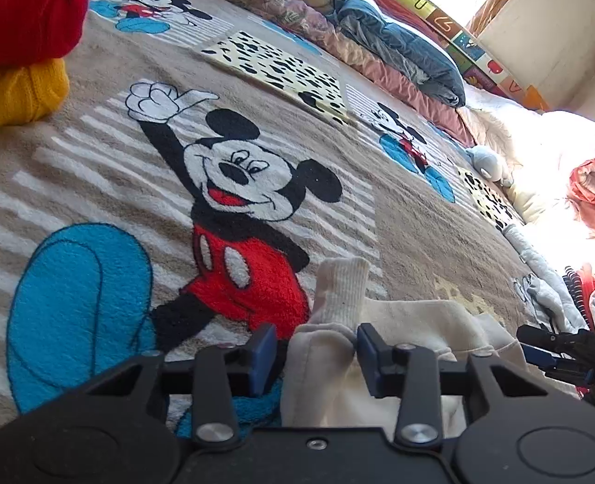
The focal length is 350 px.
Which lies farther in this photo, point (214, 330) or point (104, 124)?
point (104, 124)

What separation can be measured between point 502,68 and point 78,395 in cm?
189.6

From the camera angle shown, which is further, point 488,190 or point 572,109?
point 572,109

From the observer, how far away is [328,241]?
0.955 ft

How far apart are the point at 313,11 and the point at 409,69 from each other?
1.250ft

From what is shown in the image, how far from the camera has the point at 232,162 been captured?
0.298m

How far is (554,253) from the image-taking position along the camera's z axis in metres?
0.701

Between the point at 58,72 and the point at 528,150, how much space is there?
1.312 metres

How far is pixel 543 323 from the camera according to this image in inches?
18.20

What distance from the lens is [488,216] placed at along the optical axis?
0.659 m

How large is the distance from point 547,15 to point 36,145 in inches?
80.63

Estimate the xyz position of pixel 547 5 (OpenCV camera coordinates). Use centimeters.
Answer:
(123.9, -122.4, 108.6)

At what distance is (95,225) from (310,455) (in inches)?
7.35

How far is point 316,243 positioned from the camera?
0.916ft

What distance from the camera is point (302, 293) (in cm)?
23.3

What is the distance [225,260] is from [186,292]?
0.036m

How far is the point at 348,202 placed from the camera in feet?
1.168

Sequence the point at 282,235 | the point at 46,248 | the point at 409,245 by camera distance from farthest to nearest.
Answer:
the point at 409,245 → the point at 282,235 → the point at 46,248

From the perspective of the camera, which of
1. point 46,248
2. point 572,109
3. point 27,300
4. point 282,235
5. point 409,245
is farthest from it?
point 572,109

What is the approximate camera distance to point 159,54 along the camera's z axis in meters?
0.388

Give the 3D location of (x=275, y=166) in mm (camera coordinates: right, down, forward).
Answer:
(-21, -73, 330)

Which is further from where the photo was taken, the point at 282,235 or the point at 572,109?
the point at 572,109

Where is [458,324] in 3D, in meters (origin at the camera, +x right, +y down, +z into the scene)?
(0.128, 0.066, 0.249)
